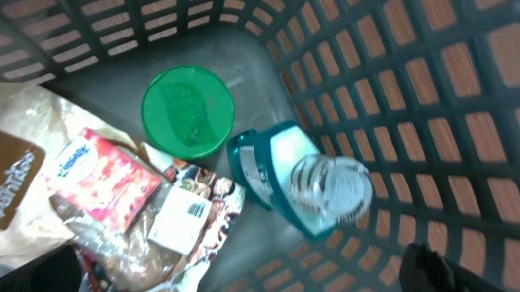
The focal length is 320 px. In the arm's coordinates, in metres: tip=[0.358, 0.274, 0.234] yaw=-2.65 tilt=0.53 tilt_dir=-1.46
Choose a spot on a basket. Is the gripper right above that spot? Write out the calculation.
Basket: pixel (406, 73)
Where the gripper would land: (194, 193)
Gap right in the image ≈ 0.108 m
Gap up in the image ≈ 0.079 m
Image right, in the arm's axes = (cos(yaw), sin(yaw)) = (cos(-2.65), sin(-2.65)) = (-0.882, -0.472)
Image up, in the arm's axes = (-sin(yaw), cos(yaw)) = (0.472, -0.882)
Move = gap right * image right + gap up * image up = 0.108 * (-0.882, -0.472) + 0.079 * (0.472, -0.882) = (-0.058, -0.121) m
New position = tip + move = (0.358, 0.274) + (-0.058, -0.121) = (0.300, 0.153) m
Length of the move = sqrt((-0.058)^2 + (-0.121)^2) = 0.134 m
Lined up (within 0.02 m)? 0.134 >= 0.02, so no
